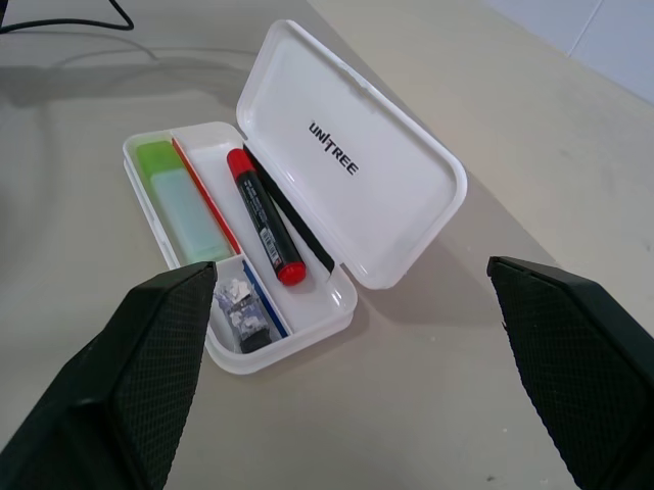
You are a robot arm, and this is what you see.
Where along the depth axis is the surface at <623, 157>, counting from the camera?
Approx. 439 millimeters
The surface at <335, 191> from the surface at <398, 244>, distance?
Approx. 58 millimeters
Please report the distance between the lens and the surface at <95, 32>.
Approx. 402 millimeters
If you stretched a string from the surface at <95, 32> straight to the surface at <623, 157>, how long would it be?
Approx. 576 millimeters
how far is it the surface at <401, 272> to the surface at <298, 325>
Approx. 65 millimeters
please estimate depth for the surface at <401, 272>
Approx. 223 millimeters
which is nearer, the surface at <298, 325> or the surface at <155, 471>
The surface at <155, 471>
